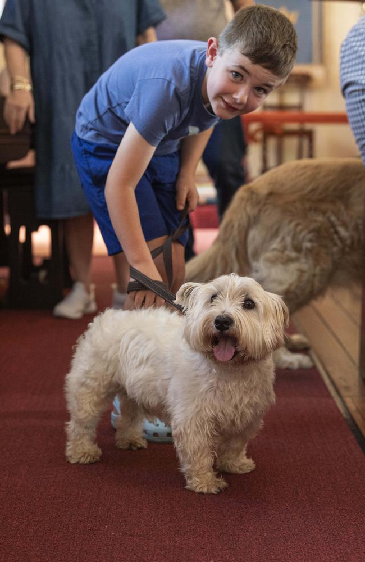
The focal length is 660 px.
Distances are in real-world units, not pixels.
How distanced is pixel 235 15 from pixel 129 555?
1340 mm

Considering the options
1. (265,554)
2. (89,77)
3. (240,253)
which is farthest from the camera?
(89,77)

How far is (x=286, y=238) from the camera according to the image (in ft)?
8.36

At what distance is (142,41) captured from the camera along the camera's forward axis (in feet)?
10.4

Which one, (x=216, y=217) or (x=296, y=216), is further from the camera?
(x=216, y=217)

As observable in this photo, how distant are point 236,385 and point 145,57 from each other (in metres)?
0.96

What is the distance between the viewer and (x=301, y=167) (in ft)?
8.69

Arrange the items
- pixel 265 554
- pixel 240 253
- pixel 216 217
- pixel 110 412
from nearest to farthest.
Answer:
pixel 265 554, pixel 110 412, pixel 240 253, pixel 216 217

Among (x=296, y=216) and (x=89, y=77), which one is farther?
(x=89, y=77)

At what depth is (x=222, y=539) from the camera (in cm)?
141

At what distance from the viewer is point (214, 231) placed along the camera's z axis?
6.30 meters

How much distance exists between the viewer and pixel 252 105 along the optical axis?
172 cm

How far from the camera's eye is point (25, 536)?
142 centimetres

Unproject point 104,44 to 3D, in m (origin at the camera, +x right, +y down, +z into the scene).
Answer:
(-0.37, -1.11, 3.12)

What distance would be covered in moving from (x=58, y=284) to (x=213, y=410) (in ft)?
7.05

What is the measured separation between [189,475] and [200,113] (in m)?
0.98

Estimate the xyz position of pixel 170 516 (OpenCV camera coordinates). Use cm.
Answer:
(-3, 53, 150)

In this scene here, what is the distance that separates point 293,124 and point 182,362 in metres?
8.53

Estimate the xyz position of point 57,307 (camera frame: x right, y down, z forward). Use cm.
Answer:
(-64, 13, 337)

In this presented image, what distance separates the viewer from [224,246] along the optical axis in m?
2.70

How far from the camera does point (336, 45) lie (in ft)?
30.0

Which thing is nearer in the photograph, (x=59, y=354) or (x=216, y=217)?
(x=59, y=354)

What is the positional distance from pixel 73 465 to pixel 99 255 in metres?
3.49
